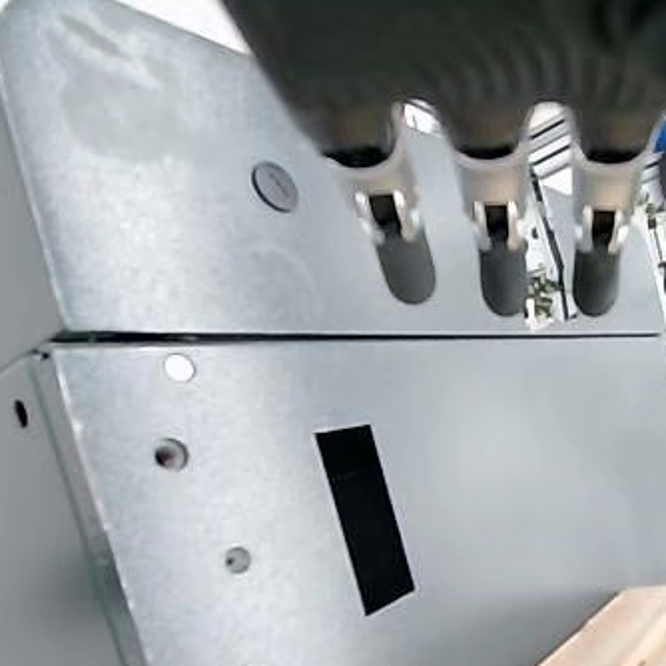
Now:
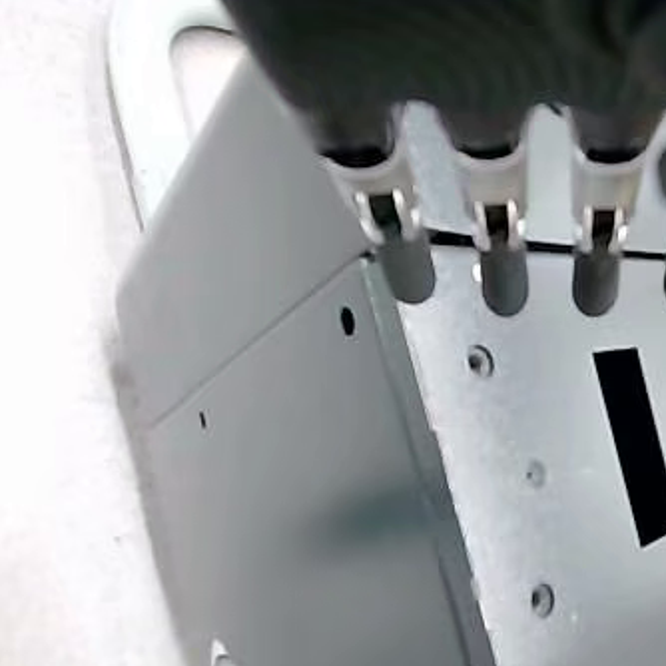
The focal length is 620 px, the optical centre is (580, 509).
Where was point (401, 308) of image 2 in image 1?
[71, 408]
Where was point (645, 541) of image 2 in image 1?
[370, 609]
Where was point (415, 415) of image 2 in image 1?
[88, 513]
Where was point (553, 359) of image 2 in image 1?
[266, 445]
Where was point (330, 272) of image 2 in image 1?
[3, 362]
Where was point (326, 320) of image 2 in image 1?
[1, 409]
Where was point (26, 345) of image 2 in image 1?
out of view
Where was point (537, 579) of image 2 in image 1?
[234, 663]
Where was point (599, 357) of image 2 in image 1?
[322, 438]
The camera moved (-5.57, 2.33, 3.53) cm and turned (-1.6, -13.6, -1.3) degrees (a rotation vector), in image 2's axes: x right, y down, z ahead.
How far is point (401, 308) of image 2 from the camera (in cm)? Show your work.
In image 1: (71, 408)
Lens distortion: small
With the camera's turn undone = (71, 408) rotated by (1.6, 13.6, 1.3) degrees = (281, 397)
Disparity in x = 281 − 401 = -120 px
Pixels from centre = 281 − 580 = -299 px
Depth = (focal length × move right − pixels from centre × move ahead) / disparity = (620 × (-5.57) − (-299) × 3.53) / (-120) = (-3453.4 − (-1055.47)) / (-120) = -2397.93 / (-120) = 20.0 cm
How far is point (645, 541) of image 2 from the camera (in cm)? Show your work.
In image 1: (370, 609)
Lens distortion: small
With the camera's turn undone = (370, 609) rotated by (1.6, 13.6, 1.3) degrees = (523, 584)
Disparity in x = 523 − 645 = -122 px
Pixels from centre = 523 − 580 = -57 px
Depth = (focal length × move right − pixels from centre × move ahead) / disparity = (620 × (-5.57) − (-57) × 3.53) / (-122) = (-3453.4 − (-201.21)) / (-122) = -3252.19 / (-122) = 26.7 cm
